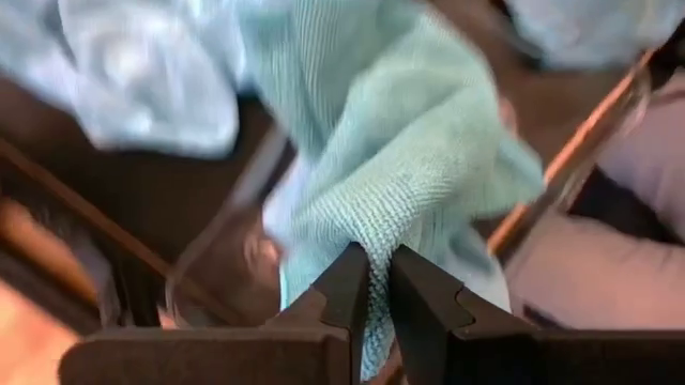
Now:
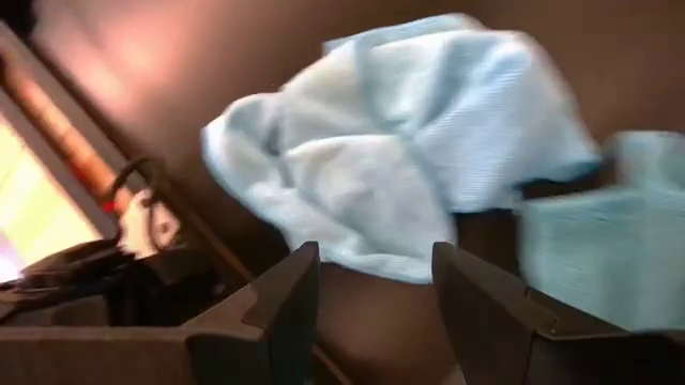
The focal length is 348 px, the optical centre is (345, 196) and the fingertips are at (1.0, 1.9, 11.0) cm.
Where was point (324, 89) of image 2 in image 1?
out of view
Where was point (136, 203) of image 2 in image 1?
out of view
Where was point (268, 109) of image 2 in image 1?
out of view
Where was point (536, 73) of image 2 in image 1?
out of view
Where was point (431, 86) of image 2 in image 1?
out of view
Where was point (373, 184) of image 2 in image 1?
[162, 60]
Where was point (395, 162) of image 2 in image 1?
[179, 34]
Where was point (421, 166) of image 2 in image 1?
[200, 40]
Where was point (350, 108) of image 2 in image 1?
out of view
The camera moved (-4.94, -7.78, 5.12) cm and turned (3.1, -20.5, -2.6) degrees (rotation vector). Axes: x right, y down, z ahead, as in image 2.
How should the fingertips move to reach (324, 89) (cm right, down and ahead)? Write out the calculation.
Same point in image 1: out of view, so can't triangulate
Depth by eye ≈ 23.1 cm
Right of the camera = (x - centre x) × depth / focal length = (324 - 345) × 23.1 / 348 = -1.4 cm
Down from the camera = (y - centre y) × depth / focal length = (89 - 196) × 23.1 / 348 = -7.1 cm
Offset = (right, down, depth) - fingertips = (-1.4, -7.1, 23.1) - (1.0, 1.9, 11.0) = (-2.4, -9.0, 12.1) cm
Between the fingers? no
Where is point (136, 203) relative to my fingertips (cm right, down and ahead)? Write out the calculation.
Same point in image 1: out of view, so can't triangulate
Depth by eye ≈ 29.5 cm
Right of the camera ≈ -17.9 cm
Down from the camera ≈ 0.6 cm
Offset = (right, down, depth) - fingertips = (-17.9, 0.6, 29.5) - (1.0, 1.9, 11.0) = (-18.9, -1.3, 18.5) cm
Between the fingers? no
